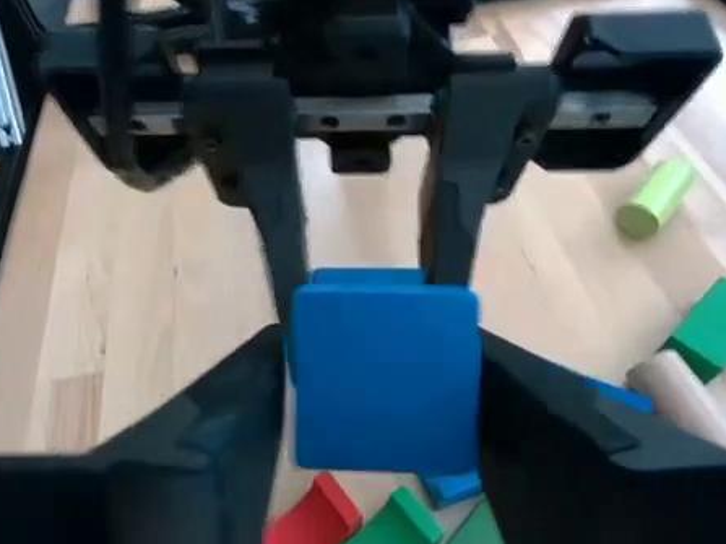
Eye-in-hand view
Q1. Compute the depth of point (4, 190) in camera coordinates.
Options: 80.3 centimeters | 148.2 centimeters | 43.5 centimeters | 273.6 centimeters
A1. 43.5 centimeters

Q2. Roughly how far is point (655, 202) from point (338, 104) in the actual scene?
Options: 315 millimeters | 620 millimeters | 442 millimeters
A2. 315 millimeters

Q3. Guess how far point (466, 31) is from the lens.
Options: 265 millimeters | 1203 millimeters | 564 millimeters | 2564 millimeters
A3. 564 millimeters

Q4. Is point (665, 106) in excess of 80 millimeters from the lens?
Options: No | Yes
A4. Yes

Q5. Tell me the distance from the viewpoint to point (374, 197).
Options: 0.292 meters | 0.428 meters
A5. 0.428 meters

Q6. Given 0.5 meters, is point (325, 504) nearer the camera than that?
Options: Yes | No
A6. Yes

